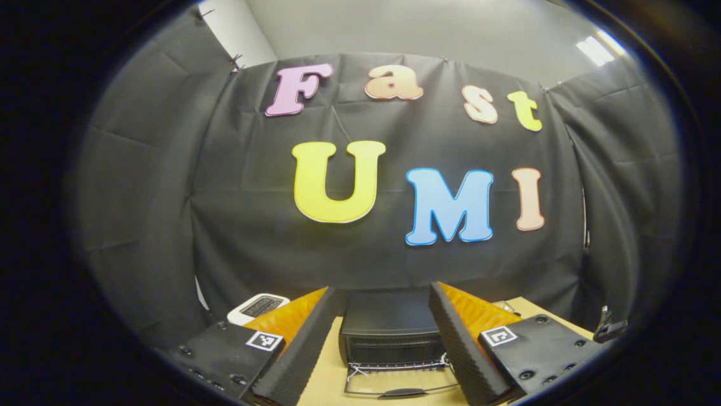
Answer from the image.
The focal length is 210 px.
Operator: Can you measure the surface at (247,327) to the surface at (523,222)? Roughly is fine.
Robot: 99 centimeters
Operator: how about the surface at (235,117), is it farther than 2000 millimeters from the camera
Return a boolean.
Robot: False
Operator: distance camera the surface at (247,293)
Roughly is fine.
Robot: 73 centimeters
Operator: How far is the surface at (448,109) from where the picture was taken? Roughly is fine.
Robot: 78 centimeters
